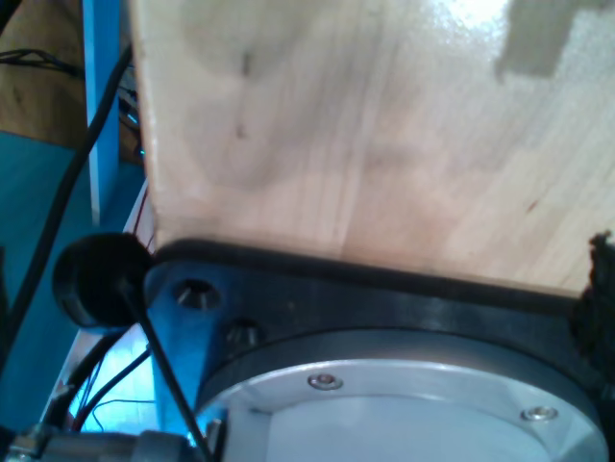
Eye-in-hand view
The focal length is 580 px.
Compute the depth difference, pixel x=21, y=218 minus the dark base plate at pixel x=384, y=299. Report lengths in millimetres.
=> 966
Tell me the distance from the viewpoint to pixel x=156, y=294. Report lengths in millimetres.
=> 145
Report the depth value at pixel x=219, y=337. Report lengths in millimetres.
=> 155
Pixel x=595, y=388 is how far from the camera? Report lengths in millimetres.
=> 152
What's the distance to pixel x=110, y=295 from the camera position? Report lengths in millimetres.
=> 146
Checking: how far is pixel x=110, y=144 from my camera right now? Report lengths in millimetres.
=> 1112
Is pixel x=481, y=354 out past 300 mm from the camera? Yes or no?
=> No
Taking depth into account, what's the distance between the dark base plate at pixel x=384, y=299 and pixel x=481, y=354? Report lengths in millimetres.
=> 27
